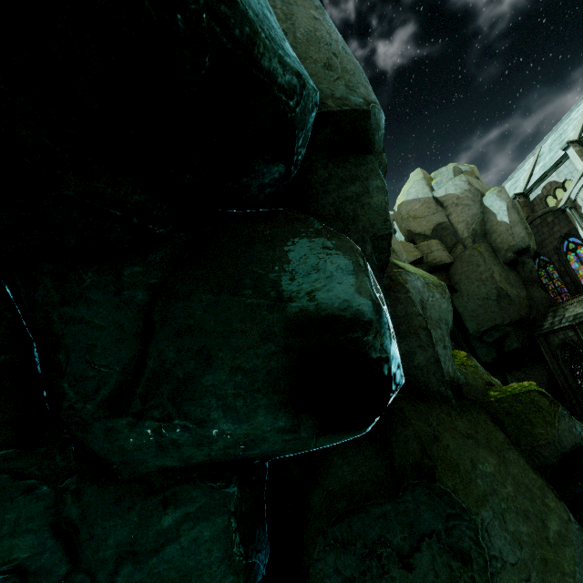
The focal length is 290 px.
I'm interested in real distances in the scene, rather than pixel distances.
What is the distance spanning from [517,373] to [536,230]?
11.8 meters

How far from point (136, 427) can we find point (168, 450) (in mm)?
474

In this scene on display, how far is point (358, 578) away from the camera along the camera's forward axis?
403cm

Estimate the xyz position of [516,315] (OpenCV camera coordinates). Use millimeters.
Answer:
(16177, 1739, 21000)

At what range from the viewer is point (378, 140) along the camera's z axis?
6.18m

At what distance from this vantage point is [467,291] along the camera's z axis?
2275cm

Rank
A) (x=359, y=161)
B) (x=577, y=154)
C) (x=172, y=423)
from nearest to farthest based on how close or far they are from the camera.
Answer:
(x=172, y=423) < (x=359, y=161) < (x=577, y=154)

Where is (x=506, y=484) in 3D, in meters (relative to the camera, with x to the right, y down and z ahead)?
(3.23, 2.90, 4.39)

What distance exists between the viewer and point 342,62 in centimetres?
547

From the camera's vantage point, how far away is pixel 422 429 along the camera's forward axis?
473 centimetres

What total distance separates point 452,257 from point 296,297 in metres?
24.5

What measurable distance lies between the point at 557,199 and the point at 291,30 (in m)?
30.8

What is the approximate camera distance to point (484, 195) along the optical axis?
938 inches

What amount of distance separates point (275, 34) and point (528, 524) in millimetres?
6979

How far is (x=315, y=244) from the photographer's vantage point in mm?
3855

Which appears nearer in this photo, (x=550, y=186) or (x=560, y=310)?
(x=560, y=310)

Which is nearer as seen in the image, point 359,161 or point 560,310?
point 359,161

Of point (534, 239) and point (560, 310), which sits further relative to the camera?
point (534, 239)

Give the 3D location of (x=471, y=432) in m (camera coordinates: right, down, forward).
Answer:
(3.04, 2.37, 4.92)

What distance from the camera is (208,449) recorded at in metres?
3.39

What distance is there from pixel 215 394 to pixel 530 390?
6472mm

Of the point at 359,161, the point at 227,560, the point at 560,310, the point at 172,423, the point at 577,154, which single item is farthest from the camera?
the point at 577,154

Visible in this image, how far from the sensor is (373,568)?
4055 mm
